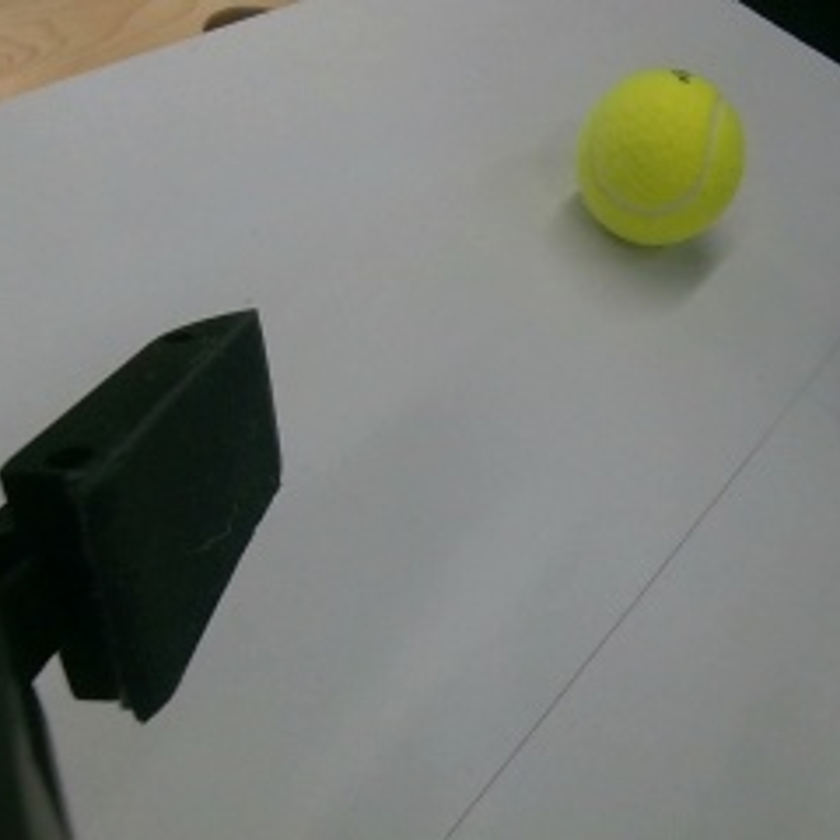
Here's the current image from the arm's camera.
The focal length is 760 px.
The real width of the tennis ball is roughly 6.2 cm.
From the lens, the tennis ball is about 27.6 cm away.
